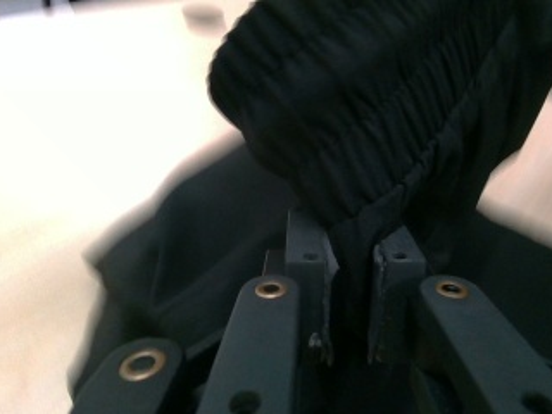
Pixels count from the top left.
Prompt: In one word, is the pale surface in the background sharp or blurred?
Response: Blurred

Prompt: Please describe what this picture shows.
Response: A close-up view shows a dark robotic gripper holding a piece of black fabric with a gathered, elastic-looking edge above a pale surface.

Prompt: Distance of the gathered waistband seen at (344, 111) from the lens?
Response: I'd estimate 8.8 cm.

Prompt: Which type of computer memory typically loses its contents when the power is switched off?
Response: Random-access memory (RAM)

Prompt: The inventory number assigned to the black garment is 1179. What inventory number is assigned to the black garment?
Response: 1179

